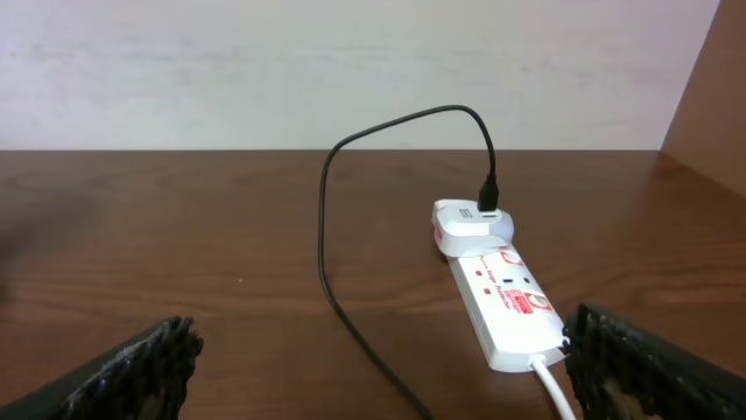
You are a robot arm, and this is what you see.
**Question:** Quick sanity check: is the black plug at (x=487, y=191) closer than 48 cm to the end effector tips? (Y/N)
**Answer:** Y

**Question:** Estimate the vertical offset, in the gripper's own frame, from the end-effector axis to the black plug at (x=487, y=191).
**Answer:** down 5.8 cm

